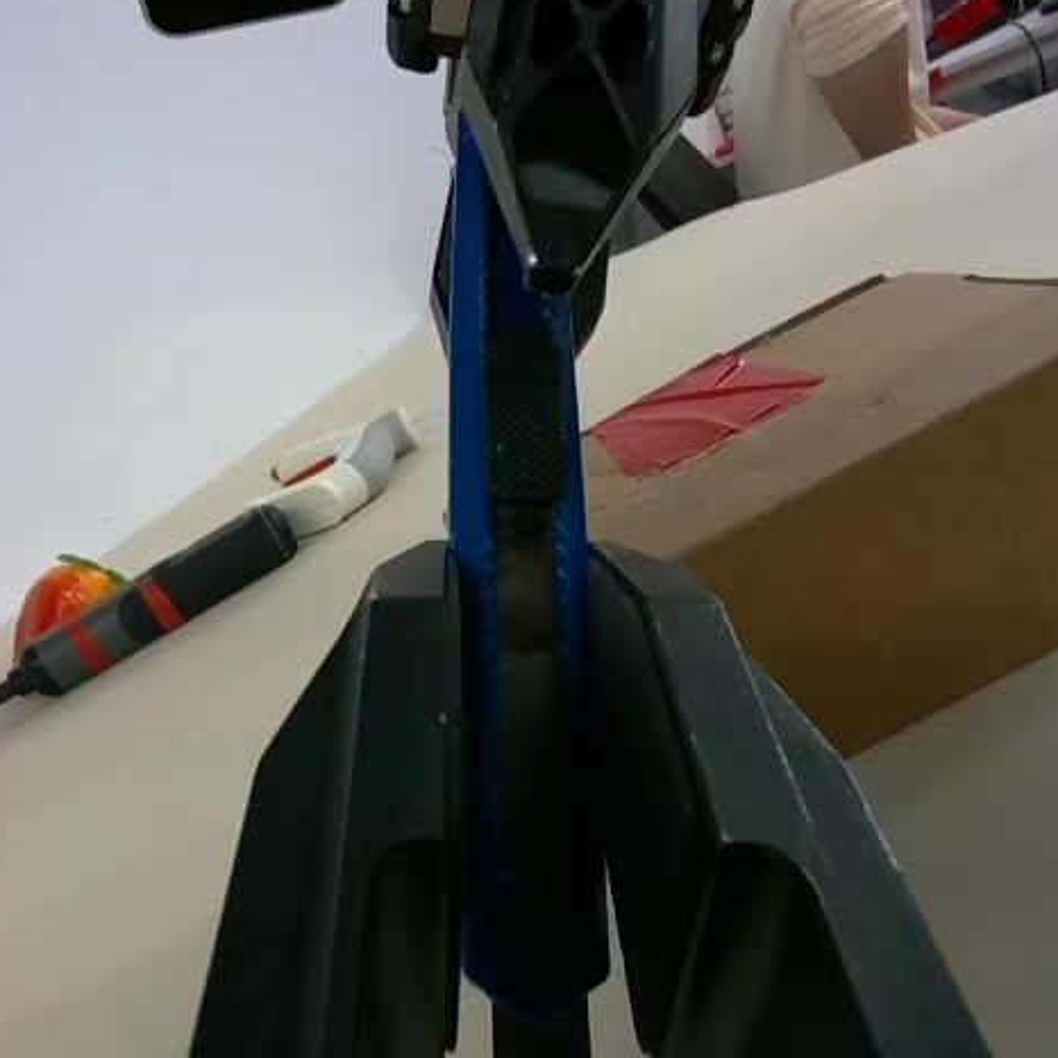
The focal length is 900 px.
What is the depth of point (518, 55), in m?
0.091
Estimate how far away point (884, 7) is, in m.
0.912
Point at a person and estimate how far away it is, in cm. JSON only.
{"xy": [845, 60], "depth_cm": 92.5}
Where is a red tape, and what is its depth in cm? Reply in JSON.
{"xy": [700, 407], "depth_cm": 22.2}
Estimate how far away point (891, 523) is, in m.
0.157
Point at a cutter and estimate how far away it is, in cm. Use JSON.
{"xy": [516, 380], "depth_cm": 9.7}
